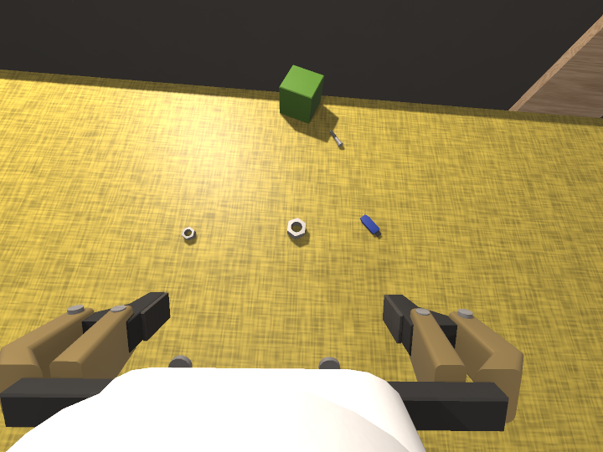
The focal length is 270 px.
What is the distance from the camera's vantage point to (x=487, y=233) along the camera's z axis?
424 millimetres

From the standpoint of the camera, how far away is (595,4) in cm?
55.7

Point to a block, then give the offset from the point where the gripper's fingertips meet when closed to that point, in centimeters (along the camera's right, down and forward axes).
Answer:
[301,94], offset (1.0, -24.6, 31.6)

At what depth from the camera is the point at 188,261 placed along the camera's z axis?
1.247 feet

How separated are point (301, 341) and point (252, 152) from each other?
303mm

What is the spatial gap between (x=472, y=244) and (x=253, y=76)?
0.678 metres

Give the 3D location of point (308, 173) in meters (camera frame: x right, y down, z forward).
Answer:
(0.012, -0.086, 0.446)

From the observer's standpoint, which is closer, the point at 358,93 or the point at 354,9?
the point at 354,9

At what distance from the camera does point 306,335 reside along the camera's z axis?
353 mm

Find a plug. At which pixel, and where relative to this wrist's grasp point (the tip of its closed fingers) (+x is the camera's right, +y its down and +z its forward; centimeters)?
(370,225), offset (11.6, -3.6, 29.3)

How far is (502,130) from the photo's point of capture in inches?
19.98

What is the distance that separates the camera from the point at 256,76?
29.40 inches

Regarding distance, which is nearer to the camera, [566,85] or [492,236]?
[492,236]

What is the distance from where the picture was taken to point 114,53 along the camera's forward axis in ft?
2.301

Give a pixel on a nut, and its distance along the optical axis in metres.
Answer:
[296, 223], 0.403 metres

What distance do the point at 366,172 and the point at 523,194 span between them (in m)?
0.267

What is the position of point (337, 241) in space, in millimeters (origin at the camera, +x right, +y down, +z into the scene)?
(53, 23, 404)

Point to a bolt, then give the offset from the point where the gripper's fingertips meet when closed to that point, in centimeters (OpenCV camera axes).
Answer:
(337, 139), offset (7.2, -18.4, 34.9)

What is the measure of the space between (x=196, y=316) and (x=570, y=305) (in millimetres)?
524

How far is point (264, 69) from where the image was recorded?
0.727 m

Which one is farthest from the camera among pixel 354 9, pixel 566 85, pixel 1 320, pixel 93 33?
pixel 566 85
